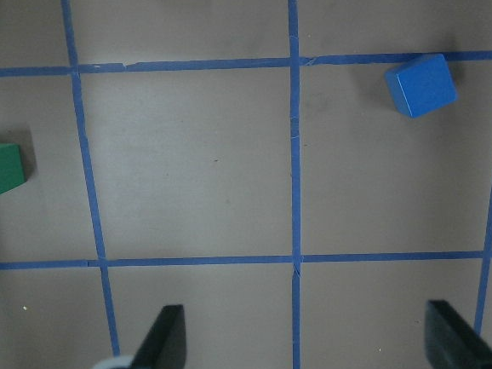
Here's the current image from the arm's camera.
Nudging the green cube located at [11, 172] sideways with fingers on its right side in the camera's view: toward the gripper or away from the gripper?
Away from the gripper
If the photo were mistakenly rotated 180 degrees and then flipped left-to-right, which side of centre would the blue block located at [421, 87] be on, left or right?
Right
